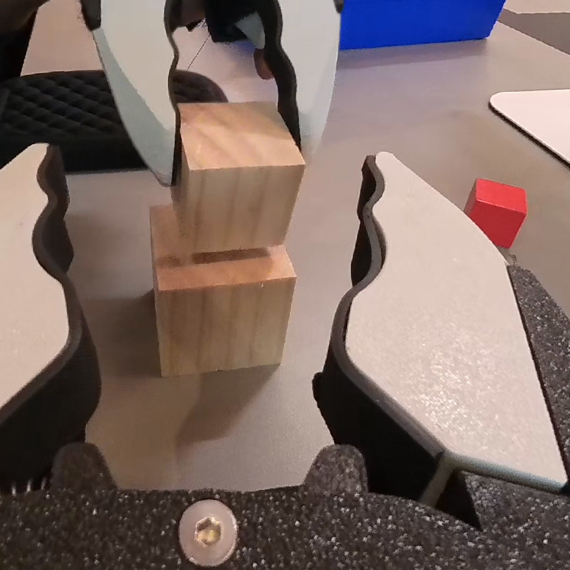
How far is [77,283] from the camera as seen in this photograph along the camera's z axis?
23.7 cm

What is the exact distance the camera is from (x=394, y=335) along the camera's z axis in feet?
0.27

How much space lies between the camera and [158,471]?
18.5 centimetres

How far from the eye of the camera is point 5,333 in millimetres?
72

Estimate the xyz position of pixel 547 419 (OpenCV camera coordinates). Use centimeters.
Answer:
(3.2, 1.5, 7.4)

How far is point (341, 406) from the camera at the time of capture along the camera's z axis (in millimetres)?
80

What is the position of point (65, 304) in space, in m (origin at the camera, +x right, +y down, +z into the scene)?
(-0.035, 0.003, 0.077)

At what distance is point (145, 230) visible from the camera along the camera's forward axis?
0.885ft

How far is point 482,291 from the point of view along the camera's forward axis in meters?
0.09

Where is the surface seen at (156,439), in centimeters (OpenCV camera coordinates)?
(-4.9, 5.3, 19.3)

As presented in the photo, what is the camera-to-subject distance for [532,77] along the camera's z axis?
49.2 centimetres

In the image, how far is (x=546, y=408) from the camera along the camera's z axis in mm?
75
